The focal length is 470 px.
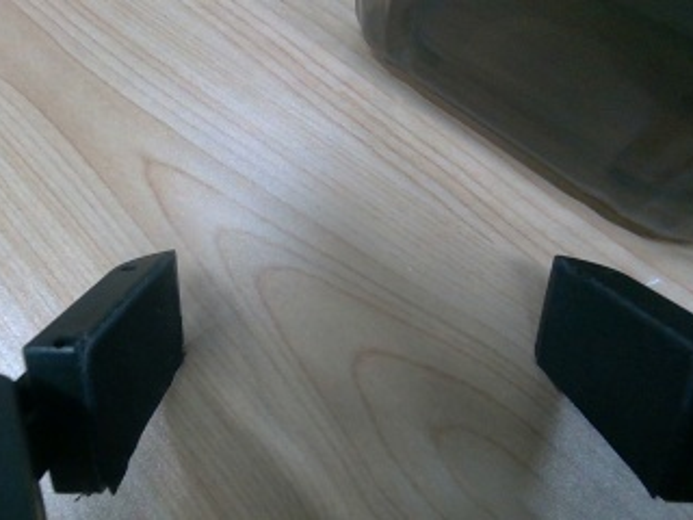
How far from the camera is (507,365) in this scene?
10.4 centimetres

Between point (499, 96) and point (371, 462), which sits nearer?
point (371, 462)

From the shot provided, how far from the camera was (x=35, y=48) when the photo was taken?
142 millimetres

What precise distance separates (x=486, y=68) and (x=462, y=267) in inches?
1.99

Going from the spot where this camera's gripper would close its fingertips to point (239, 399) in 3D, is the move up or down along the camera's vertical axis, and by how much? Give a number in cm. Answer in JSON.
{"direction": "down", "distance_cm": 2.3}

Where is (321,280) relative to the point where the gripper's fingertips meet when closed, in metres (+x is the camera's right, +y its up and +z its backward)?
(-0.007, 0.002, 0.002)

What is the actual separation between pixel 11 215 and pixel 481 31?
12.5 cm

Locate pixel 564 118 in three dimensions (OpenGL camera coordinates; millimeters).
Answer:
(51, 33, -114)

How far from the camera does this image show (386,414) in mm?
97

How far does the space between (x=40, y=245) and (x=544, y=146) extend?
0.422ft

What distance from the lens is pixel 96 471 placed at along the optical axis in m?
0.061

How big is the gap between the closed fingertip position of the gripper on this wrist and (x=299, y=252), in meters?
0.015

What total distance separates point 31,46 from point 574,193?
0.169m

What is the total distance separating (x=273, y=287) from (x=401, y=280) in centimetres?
3.0

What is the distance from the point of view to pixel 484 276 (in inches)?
4.47

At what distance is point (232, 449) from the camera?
0.092 m

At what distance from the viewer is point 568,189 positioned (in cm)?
12.7

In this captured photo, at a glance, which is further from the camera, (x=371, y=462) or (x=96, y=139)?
(x=96, y=139)

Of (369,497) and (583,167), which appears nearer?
(369,497)

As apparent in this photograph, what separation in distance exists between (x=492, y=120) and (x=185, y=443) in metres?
0.111

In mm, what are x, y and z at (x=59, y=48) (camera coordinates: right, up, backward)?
(-91, 67, -143)

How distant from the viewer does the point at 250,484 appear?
89 mm

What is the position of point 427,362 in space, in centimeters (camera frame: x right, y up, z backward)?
(1.7, -2.2, -10.3)

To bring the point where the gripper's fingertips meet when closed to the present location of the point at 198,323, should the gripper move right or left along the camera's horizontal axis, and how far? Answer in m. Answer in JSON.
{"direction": "left", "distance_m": 0.034}

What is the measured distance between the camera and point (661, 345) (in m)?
0.067
